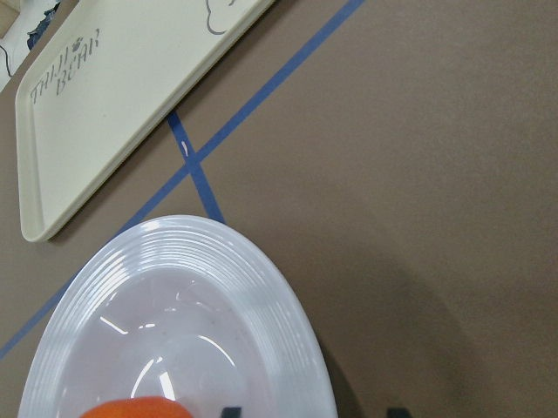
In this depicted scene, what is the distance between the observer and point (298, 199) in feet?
0.725

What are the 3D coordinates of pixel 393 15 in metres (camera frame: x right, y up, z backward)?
(0.062, 0.106, -0.221)

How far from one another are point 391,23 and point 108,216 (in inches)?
9.72

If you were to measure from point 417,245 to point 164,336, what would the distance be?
143 millimetres

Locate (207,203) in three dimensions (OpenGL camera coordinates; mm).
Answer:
(-47, 3, -261)

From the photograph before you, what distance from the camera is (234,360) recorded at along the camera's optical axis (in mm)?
195

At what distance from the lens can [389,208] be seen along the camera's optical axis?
0.190m

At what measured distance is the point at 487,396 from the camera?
0.484 ft

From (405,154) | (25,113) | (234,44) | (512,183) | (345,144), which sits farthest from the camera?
(25,113)

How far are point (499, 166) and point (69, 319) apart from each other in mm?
235

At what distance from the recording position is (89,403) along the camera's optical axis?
0.725 feet

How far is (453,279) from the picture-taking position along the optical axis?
0.166 m

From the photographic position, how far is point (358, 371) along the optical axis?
0.176 metres

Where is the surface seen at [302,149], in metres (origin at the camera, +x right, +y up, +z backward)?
(0.013, 0.033, -0.230)

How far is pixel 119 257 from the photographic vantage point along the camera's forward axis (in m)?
0.222

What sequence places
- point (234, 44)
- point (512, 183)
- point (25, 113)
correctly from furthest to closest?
point (25, 113) → point (234, 44) → point (512, 183)

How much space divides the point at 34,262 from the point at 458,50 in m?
0.377

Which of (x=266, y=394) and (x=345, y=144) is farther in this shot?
(x=345, y=144)

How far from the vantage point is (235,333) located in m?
0.194

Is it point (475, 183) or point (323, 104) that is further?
point (323, 104)

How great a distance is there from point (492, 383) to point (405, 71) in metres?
0.147

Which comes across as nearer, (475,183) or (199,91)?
(475,183)

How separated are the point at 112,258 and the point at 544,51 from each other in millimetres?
233
